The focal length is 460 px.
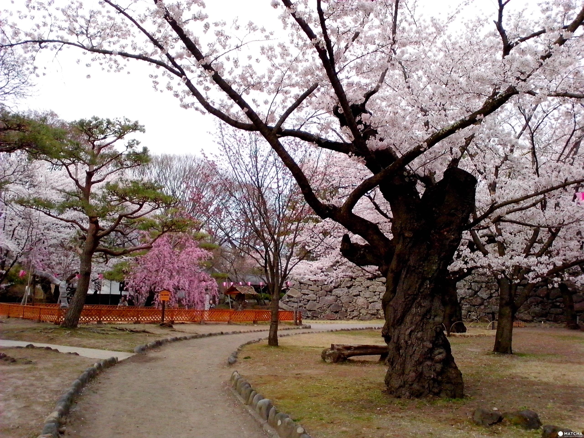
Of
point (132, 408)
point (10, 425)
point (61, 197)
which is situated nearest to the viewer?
point (10, 425)

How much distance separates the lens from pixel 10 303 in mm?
19891

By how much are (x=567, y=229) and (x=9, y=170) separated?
17.4m

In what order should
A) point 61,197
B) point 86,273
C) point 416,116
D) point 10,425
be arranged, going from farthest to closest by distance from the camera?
point 61,197, point 86,273, point 416,116, point 10,425

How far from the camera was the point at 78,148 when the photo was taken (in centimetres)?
1181

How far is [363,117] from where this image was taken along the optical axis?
6879 mm

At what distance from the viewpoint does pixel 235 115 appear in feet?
23.3

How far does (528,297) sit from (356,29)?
7.76 meters

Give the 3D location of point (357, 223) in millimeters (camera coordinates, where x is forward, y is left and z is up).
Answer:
(6461, -931, -69)

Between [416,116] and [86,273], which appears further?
[86,273]

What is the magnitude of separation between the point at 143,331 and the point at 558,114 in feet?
43.3

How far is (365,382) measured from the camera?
23.2ft

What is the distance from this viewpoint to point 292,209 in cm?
1395

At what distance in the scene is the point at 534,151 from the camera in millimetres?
9508

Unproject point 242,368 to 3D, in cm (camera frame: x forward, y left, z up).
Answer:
(915, 99, -299)

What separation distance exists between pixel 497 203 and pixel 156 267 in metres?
17.5

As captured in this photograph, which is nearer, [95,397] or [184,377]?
[95,397]

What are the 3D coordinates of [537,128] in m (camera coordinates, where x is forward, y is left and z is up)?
(9.77, -5.25, 1.95)

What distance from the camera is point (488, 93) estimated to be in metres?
7.03

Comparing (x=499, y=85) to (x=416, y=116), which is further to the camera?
(x=416, y=116)

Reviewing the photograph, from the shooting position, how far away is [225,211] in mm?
23062

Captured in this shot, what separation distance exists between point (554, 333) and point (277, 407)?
15.9m

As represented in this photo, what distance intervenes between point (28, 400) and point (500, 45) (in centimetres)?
904
